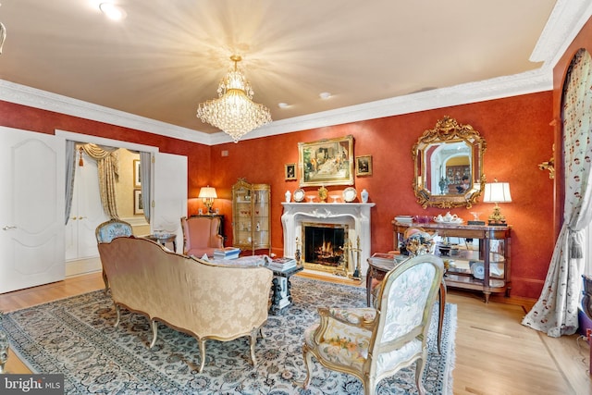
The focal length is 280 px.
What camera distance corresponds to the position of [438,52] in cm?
314

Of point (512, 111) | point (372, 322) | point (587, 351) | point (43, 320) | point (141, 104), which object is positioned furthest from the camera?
point (141, 104)

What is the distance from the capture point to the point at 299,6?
239cm

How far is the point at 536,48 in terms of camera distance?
9.95 feet

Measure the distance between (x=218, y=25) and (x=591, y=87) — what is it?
321 centimetres

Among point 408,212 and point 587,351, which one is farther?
point 408,212

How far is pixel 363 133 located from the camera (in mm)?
4934

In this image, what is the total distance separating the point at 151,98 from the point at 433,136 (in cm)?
441

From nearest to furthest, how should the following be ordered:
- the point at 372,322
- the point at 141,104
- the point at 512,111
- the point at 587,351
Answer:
the point at 372,322 < the point at 587,351 < the point at 512,111 < the point at 141,104

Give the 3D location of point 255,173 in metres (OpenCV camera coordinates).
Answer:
(-0.88, -0.52, 6.19)

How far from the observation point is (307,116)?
5.41 meters

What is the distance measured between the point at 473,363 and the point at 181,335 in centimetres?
262

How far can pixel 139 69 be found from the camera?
3516 mm

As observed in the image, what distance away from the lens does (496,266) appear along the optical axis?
3693mm

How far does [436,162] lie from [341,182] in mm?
1564

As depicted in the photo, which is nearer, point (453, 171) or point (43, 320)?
point (43, 320)

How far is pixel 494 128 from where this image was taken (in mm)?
3926

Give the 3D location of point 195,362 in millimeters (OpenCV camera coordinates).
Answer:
(-826, 1355, 2340)

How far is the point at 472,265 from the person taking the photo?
3.79 m

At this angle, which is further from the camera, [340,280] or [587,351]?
[340,280]

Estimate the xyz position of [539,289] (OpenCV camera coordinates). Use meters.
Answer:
(3.13, 1.18, 3.65)

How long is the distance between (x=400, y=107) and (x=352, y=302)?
308 cm

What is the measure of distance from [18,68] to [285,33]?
341cm
